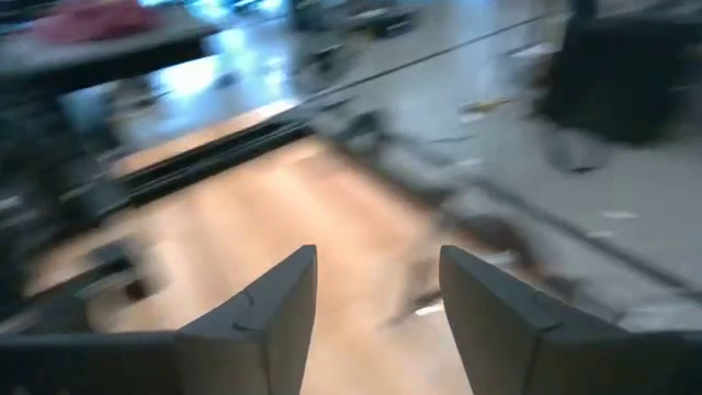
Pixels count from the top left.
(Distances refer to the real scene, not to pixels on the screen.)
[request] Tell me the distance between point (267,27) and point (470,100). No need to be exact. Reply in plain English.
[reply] My estimate is 3.1 m.
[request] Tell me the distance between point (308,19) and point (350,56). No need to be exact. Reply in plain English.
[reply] My estimate is 1.8 m.
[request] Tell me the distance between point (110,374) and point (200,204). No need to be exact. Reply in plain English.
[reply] My estimate is 0.5 m.
